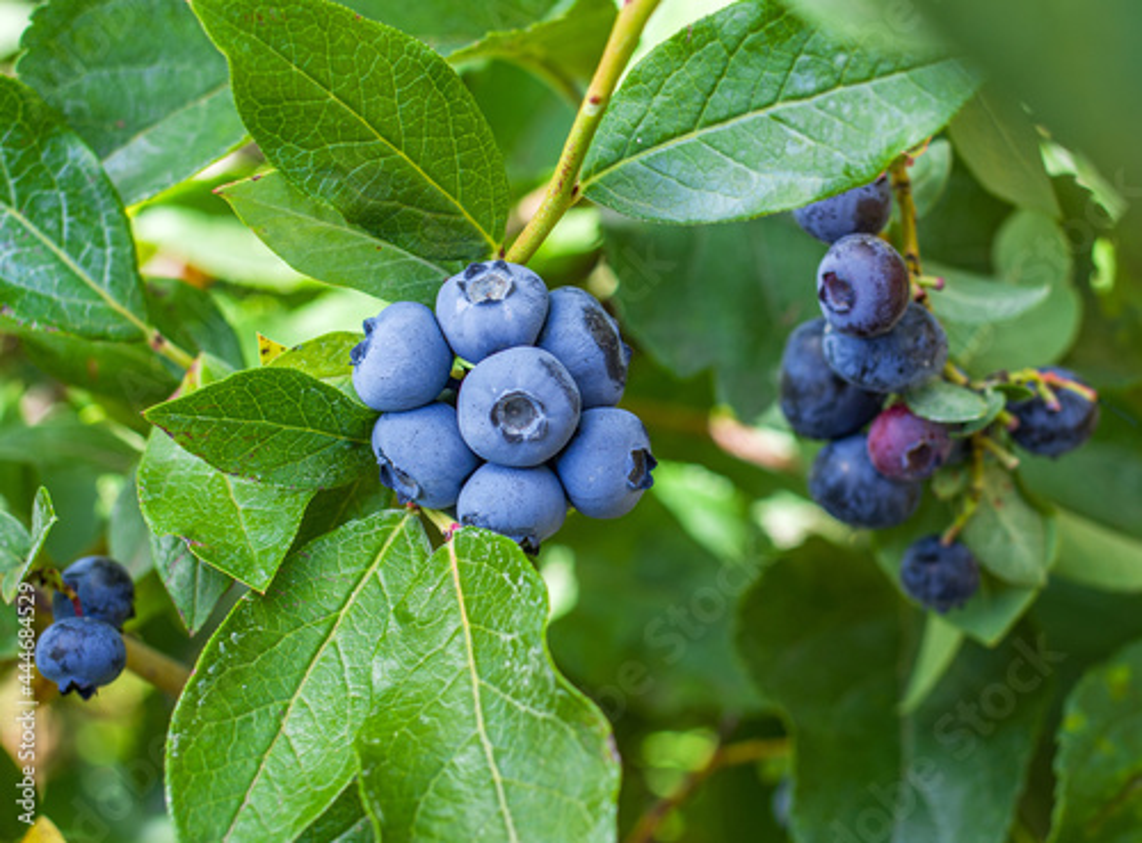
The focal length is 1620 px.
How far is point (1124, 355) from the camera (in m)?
0.315
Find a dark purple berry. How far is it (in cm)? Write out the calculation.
Location: (821, 389)
Edge pixels: (789, 339), (846, 435)
Span in the image = √((846 − 789)² + (435 − 339)²) = 112 px
Physical span ≈ 1.7 cm
Depth = focal length × physical span ÷ span in the image = 1620 × 1.7 ÷ 112 = 24.6 cm
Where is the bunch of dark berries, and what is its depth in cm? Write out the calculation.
Location: (873, 382)
Edge pixels: (818, 204), (969, 597)
Span in the image = √((969 − 818)² + (597 − 204)²) = 421 px
Physical span ≈ 6.2 cm
Depth = focal length × physical span ÷ span in the image = 1620 × 6.2 ÷ 421 = 23.9 cm
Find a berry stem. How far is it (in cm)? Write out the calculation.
Location: (907, 222)
Edge pixels: (901, 156), (919, 300)
Span in the image = √((919 − 901)² + (300 − 156)²) = 145 px
Physical span ≈ 2.1 cm
Depth = focal length × physical span ÷ span in the image = 1620 × 2.1 ÷ 145 = 23.5 cm
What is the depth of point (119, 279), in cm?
23.8
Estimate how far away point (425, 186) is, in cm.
20.4
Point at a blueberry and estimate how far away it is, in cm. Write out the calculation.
Location: (519, 407)
Edge pixels: (464, 437), (572, 380)
Span in the image = √((572 − 464)² + (437 − 380)²) = 122 px
Physical span ≈ 1.4 cm
Depth = focal length × physical span ÷ span in the image = 1620 × 1.4 ÷ 122 = 18.6 cm
